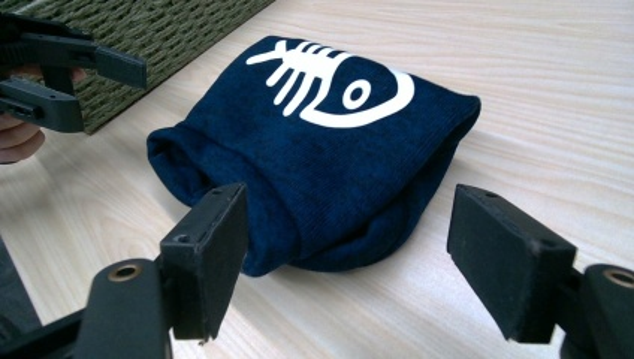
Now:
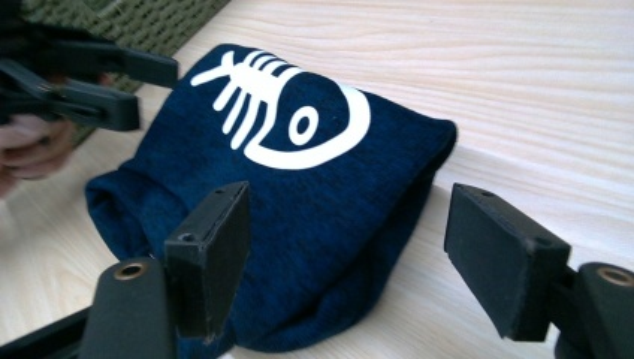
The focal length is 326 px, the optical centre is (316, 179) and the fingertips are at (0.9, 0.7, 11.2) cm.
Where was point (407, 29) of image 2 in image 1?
[428, 42]
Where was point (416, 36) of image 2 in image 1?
[436, 48]
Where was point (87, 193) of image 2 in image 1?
[148, 143]
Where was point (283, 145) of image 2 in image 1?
[337, 109]
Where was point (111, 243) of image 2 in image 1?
[171, 184]
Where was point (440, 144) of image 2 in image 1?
[470, 109]
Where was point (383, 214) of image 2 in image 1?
[426, 156]
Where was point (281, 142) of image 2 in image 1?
[335, 107]
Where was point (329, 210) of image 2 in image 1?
[381, 154]
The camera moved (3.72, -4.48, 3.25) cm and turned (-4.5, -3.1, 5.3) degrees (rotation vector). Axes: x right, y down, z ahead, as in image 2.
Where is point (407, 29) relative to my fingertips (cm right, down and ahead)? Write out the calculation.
In image 1: (428, 42)
Lens distortion: small
With the camera's turn undone = (428, 42) rotated by (4.5, 3.1, -5.3) degrees = (438, -4)
Disparity in y = -4 - 29 = -33 px
Pixels from centre = -4 - 179 = -183 px
Depth = (focal length × move down - pixels from centre × move ahead) / disparity = (326 × (-4.48) - (-183) × 3.25) / (-33) = (-1460.48 - (-594.75)) / (-33) = -865.73 / (-33) = 26.2 cm
Right of the camera ≈ 7.4 cm
Down from the camera ≈ -12.2 cm
From the fingertips = (right, down, depth) - fingertips = (7.4, -12.2, 26.2) - (0.9, 0.7, 11.2) = (6.5, -12.9, 15.0) cm
Between the fingers? no
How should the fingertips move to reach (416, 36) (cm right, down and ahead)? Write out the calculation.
In image 1: (436, 48)
Lens distortion: small
With the camera's turn undone = (436, 48) rotated by (4.5, 3.1, -5.3) degrees = (447, 2)
Disparity in y = 2 - 36 = -34 px
Pixels from centre = 2 - 179 = -177 px
Depth = (focal length × move down - pixels from centre × move ahead) / disparity = (326 × (-4.48) - (-177) × 3.25) / (-34) = (-1460.48 - (-575.25)) / (-34) = -885.23 / (-34) = 26.0 cm
Right of the camera = (x - centre x) × depth / focal length = (416 - 316) × 26.0 / 326 = 8.0 cm
Down from the camera = (y - centre y) × depth / focal length = (36 - 179) × 26.0 / 326 = -11.4 cm
From the fingertips = (right, down, depth) - fingertips = (8.0, -11.4, 26.0) - (0.9, 0.7, 11.2) = (7.1, -12.1, 14.8) cm
Between the fingers? no
